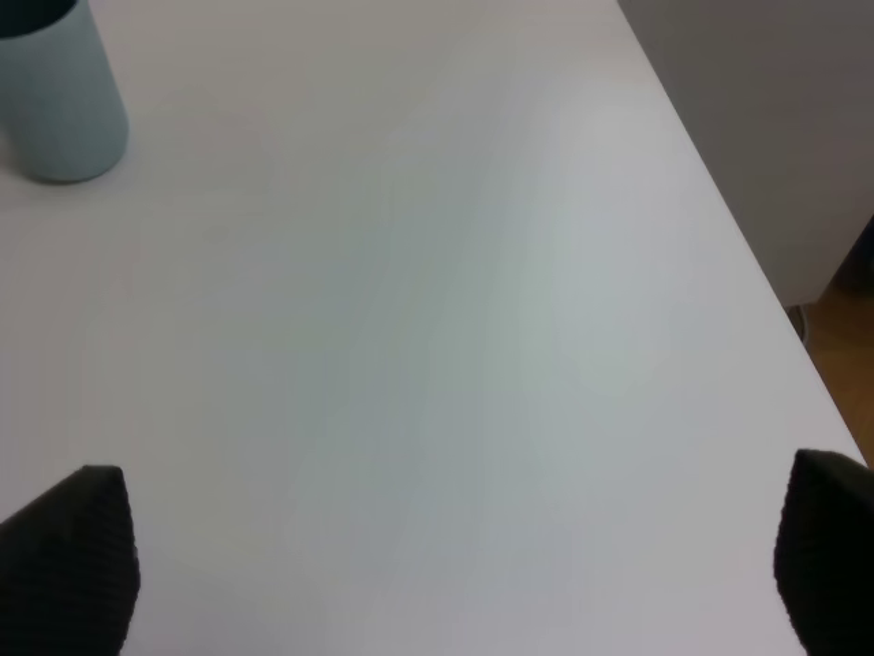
> Before grasping the teal cup at column 55, row 96, what lateral and vertical alignment move is needed in centimeters? Just the number. Use signs: + is right and up.
[-18.3, 1.9]
> What's the approach distance from the fingertips to the teal cup at column 55, row 96 in centimeters? Just the number.
33.5
